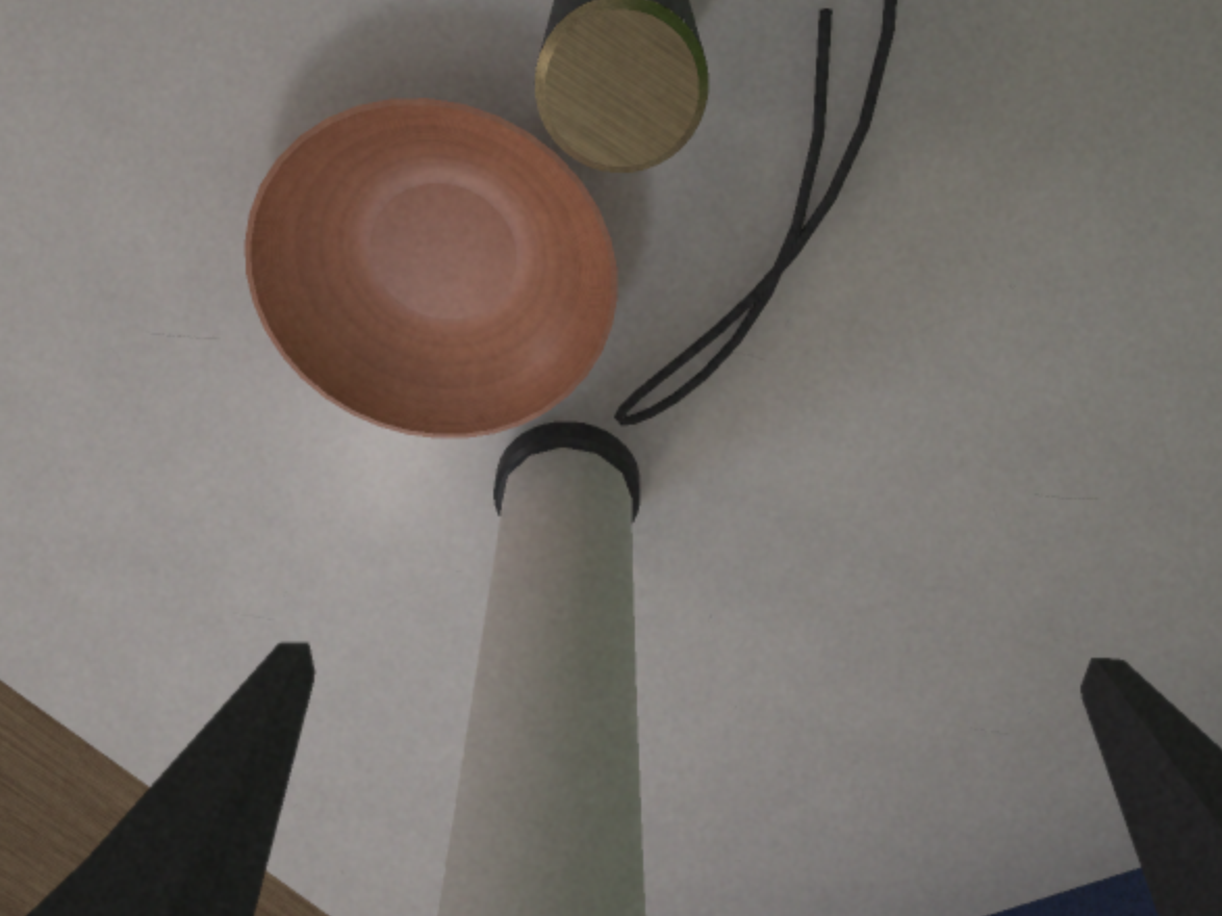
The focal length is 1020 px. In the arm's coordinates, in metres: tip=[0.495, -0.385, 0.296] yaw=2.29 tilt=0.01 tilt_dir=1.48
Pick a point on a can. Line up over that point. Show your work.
Can: at (621, 63)
Going straight down, the gripper lands at: (647, 81)
Gap right in the picture ≈ -0.010 m
Gap up in the picture ≈ 0.006 m
Picture right, in the arm's axes = (cos(yaw), sin(yaw)) = (cos(2.29), sin(2.29)) = (-0.659, 0.752)
Picture up, in the arm's axes = (-sin(yaw), cos(yaw)) = (-0.752, -0.659)
Move = gap right · picture right + gap up · picture up = -0.010 · (-0.659, 0.752) + 0.006 · (-0.752, -0.659) = (0.002, -0.011) m
Target = tip + move = (0.495, -0.385) + (0.002, -0.011) = (0.497, -0.396) m
Distance to move = √(0.002² + (-0.011)²) = 0.011 m
Lined up already (within 0.02 m)? 0.011 < 0.02, so yes
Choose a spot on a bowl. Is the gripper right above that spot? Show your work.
Bowl: at (431, 267)
Going straight down, the gripper lands at: (647, 81)
Gap right in the picture ≈ -0.109 m
Gap up in the picture ≈ -0.132 m
Picture right, in the arm's axes = (cos(yaw), sin(yaw)) = (cos(2.29), sin(2.29)) = (-0.659, 0.752)
Picture up, in the arm's axes = (-sin(yaw), cos(yaw)) = (-0.752, -0.659)
Move = gap right · picture right + gap up · picture up = -0.109 · (-0.659, 0.752) + (-0.132) · (-0.752, -0.659) = (0.171, 0.005) m
Target = tip + move = (0.495, -0.385) + (0.171, 0.005) = (0.666, -0.380) m
Distance to move = √(0.171² + 0.005²) = 0.171 m
Lined up (within 0.02 m)? 0.171 ≥ 0.02, so no
